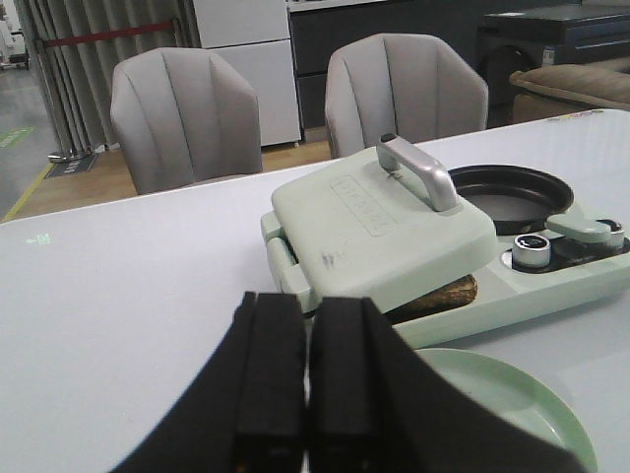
Between the spot at pixel <431, 416> and the spot at pixel <539, 430>, the more distant from the lens is the spot at pixel <539, 430>.
The z-distance from the camera to the spot at pixel <246, 353> is 3.5 inches.
As the crow flies, the spot at pixel <539, 430> to the spot at pixel <246, 353> is 14.1 inches.
In this image, the depth of the spot at pixel <538, 313> is roughly 17.8 inches.
Of the spot at pixel <172, 132> and the spot at pixel <501, 301>, nearest the camera position is the spot at pixel <501, 301>.
